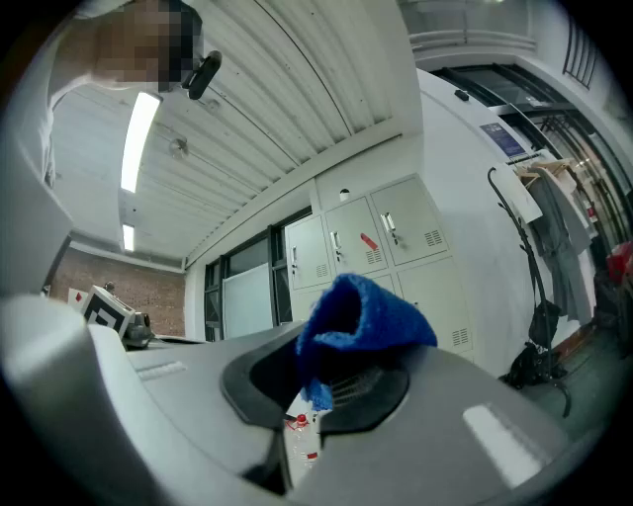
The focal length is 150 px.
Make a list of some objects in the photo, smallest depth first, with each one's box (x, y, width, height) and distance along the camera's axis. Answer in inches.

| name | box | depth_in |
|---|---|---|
| gray metal locker | [399, 258, 74, 95] | 20.8 |
| gray metal locker | [371, 179, 77, 86] | 24.9 |
| gray metal locker | [325, 198, 62, 76] | 30.7 |
| gray metal locker | [286, 215, 46, 75] | 34.0 |

